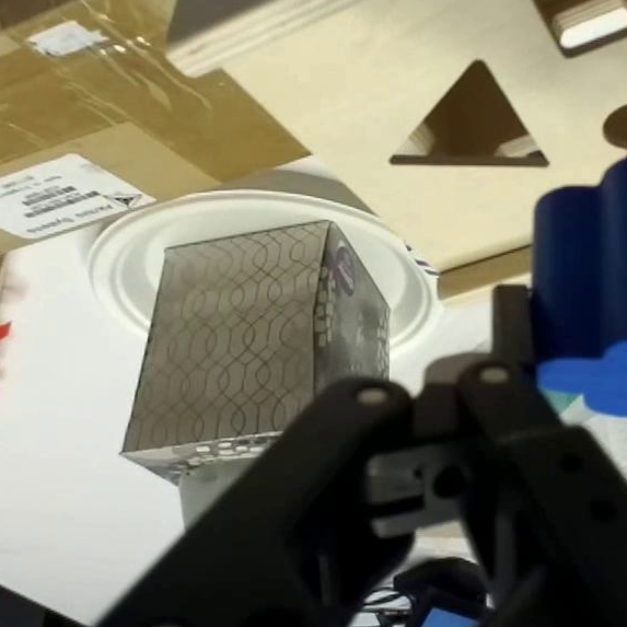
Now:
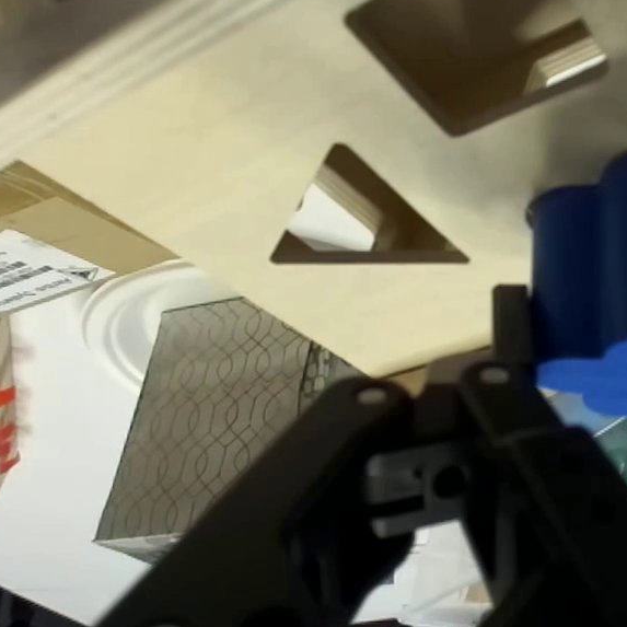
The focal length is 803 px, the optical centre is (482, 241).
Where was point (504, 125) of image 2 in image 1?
[606, 50]
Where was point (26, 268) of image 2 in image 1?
[74, 193]
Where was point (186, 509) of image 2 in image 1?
[212, 422]
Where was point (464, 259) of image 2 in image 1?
[545, 164]
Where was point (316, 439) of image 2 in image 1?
on the gripper
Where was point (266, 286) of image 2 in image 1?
[376, 184]
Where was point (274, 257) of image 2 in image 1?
[392, 158]
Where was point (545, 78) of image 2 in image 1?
out of view
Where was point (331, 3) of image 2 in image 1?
out of view
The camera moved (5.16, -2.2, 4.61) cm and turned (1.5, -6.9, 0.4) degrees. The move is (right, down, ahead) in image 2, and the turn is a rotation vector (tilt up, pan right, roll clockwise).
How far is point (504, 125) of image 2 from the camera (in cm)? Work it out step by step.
In image 1: (606, 50)
Lens distortion: small
With the camera's turn undone = (606, 50) rotated by (-1.5, 6.9, -0.4) degrees = (705, 66)
Disparity in x = 705 - 504 = 201 px
Pixels from centre = 705 - 482 = 223 px
Depth = (focal length · move right - pixels from centre · move ahead) / disparity = (803 · 5.16 - 223 · 4.61) / 201 = (4143.48 - 1028.03) / 201 = 3115.45 / 201 = 15.5 cm
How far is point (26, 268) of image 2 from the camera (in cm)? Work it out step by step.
In image 1: (74, 193)
Lens distortion: small
With the camera's turn undone = (74, 193) rotated by (-1.5, 6.9, -0.4) degrees = (189, 218)
Disparity in x = 189 - 26 = 163 px
Pixels from centre = 189 - 482 = -293 px
Depth = (focal length · move right - pixels from centre · move ahead) / disparity = (803 · 5.16 - (-293) · 4.61) / 163 = (4143.48 - (-1350.73)) / 163 = 5494.21 / 163 = 33.7 cm
